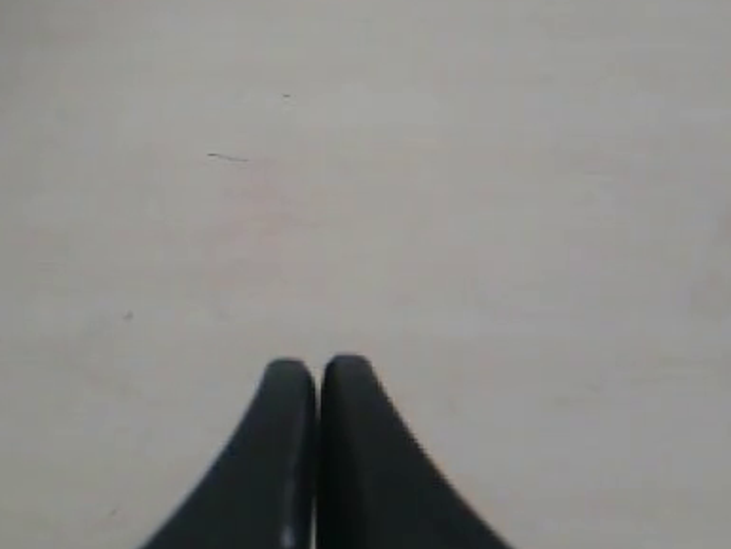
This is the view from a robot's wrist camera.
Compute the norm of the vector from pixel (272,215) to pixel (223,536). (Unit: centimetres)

37

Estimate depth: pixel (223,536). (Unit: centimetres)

8

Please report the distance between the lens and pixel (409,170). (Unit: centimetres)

47

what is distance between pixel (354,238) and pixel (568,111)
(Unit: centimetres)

15

